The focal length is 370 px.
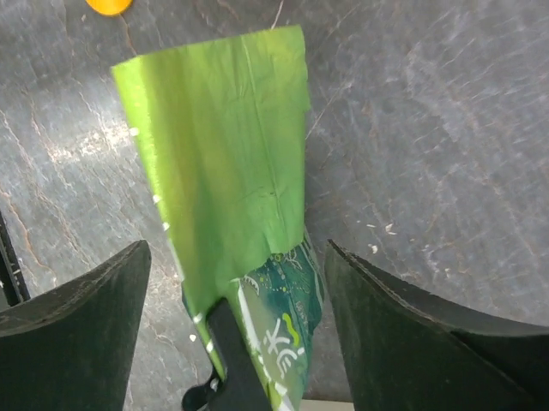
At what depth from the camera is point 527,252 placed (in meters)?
0.385

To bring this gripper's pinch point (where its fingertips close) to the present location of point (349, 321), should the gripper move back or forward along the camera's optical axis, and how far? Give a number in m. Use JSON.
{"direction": "back", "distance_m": 0.029}

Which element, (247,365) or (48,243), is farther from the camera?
(48,243)

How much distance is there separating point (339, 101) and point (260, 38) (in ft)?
0.623

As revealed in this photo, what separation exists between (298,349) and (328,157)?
0.636 feet

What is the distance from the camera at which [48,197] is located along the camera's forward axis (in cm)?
35.3

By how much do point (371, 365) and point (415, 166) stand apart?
304 millimetres

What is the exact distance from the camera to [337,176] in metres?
0.368

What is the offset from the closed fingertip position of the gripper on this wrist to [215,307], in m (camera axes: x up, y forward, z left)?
(-0.032, 0.028, 0.013)

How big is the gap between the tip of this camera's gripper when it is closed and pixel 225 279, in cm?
4.0

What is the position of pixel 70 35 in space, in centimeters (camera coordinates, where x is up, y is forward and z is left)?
(16.7, 34.4, 20.0)

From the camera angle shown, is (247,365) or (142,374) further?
(142,374)

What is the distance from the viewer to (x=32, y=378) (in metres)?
0.062

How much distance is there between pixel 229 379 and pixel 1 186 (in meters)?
0.325

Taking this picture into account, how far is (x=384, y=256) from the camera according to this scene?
0.377m

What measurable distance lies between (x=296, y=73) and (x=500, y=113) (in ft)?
0.874

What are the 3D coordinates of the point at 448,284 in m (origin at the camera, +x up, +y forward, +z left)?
(-0.079, 0.382, -0.172)

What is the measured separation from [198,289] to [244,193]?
0.056 m

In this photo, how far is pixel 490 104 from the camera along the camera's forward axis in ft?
1.221

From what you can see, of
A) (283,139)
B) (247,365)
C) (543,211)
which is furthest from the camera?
(543,211)

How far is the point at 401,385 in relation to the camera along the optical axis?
0.083m

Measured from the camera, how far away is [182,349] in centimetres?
37.2

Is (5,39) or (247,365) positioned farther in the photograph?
(5,39)

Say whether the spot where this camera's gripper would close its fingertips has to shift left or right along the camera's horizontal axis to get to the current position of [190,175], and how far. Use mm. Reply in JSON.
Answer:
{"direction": "left", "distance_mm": 21}

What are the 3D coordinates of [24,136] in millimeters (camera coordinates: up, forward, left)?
(69, 348, 251)

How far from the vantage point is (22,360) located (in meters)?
0.060

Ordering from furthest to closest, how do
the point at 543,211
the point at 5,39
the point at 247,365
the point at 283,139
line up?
the point at 543,211, the point at 5,39, the point at 283,139, the point at 247,365
